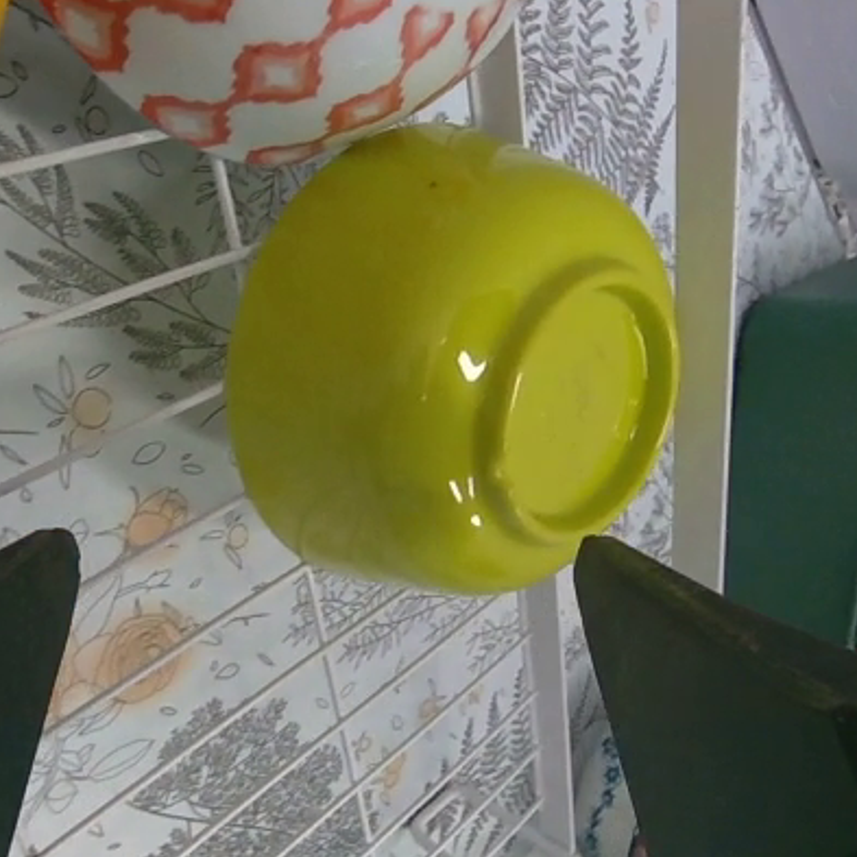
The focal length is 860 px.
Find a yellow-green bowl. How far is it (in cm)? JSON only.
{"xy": [452, 356], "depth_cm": 15.4}
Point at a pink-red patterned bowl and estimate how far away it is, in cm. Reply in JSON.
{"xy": [269, 40], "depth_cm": 13.0}
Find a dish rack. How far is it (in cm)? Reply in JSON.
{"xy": [476, 836], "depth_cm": 40.1}
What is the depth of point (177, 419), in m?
0.229
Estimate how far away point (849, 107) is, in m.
0.490
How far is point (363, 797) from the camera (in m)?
0.329
